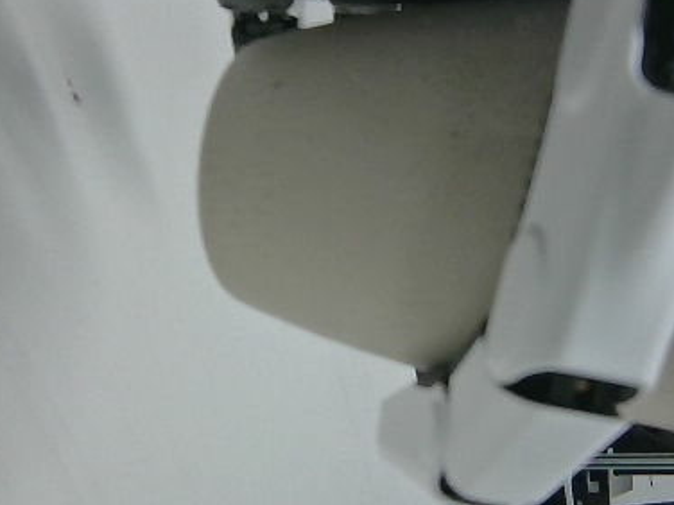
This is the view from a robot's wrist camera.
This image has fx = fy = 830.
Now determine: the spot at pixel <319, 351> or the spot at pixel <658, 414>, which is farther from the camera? spot at pixel <319, 351>
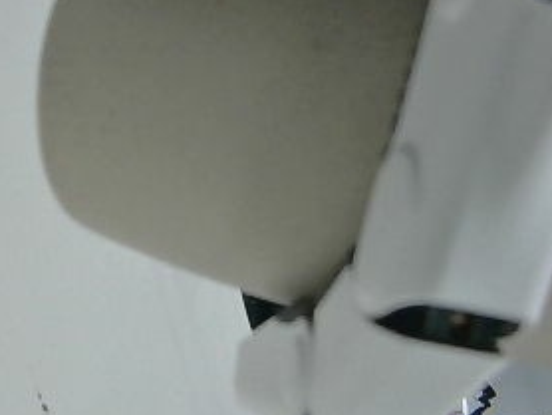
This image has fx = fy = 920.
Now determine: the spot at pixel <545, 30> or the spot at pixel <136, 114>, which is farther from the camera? spot at pixel <136, 114>
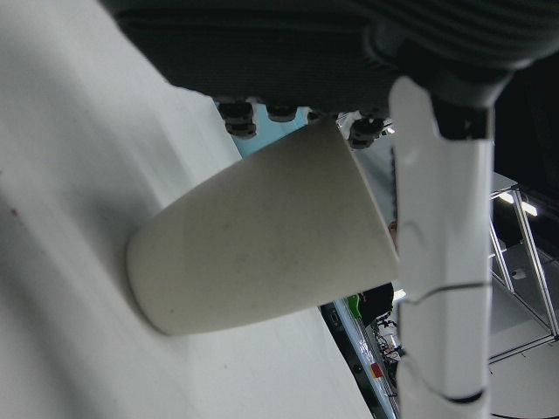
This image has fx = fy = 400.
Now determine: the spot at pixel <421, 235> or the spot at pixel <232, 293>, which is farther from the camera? spot at pixel <232, 293>
